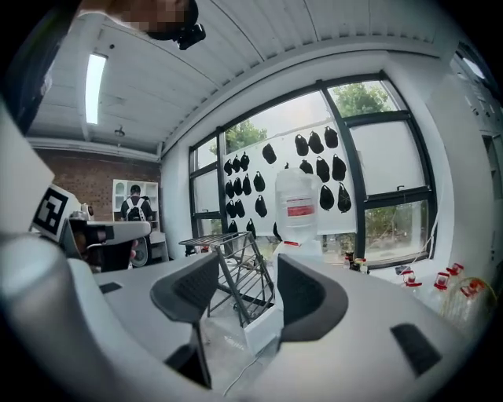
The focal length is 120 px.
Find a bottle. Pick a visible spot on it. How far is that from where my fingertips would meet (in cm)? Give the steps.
Where the fingertips would meet: at (244, 254), depth ≈ 10.7 cm
Bottle: at (297, 188), depth ≈ 66.5 cm
Ahead = object depth - fingertip depth = 66.5 - 10.7 = 55.8 cm
Right of the fingertips ≈ 27.1 cm
Down from the fingertips ≈ -10.7 cm
Straight-line distance = √(ahead² + right² + down²) = √(55.8² + 27.1² + (-10.7)²) = 62.9 cm
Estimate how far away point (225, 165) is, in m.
1.779
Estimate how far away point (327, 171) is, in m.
1.074
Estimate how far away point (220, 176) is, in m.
1.756
